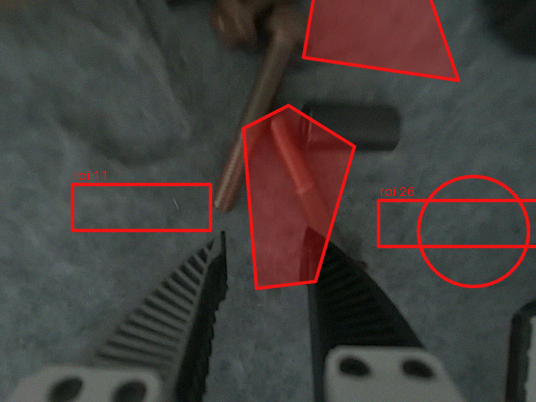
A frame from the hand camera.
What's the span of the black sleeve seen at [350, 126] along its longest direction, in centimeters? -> 3.7cm
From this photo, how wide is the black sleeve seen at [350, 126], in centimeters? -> 1.7cm
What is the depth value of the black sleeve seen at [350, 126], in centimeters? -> 13.2cm
